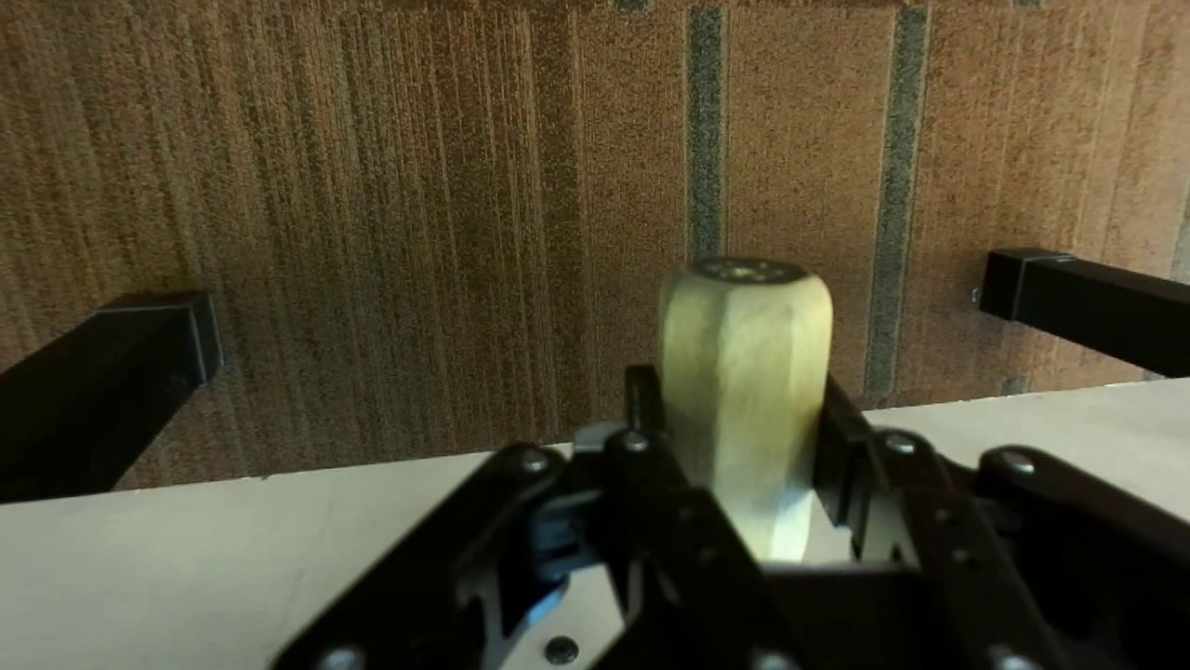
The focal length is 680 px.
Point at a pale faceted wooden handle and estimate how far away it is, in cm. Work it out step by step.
Position in the image: (747, 401)
Edge pixels: (663, 401), (820, 414)
Size in the image = sqrt((820 - 663)^2 + (414 - 401)^2) = 158 px
Actual size: about 3.4 cm
Distance from the camera = focal length * actual size / size in the image = 680 * 3.4 / 158 = 14.6 cm
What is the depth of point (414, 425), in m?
0.98
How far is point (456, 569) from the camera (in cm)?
9.3
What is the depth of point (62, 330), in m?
0.84
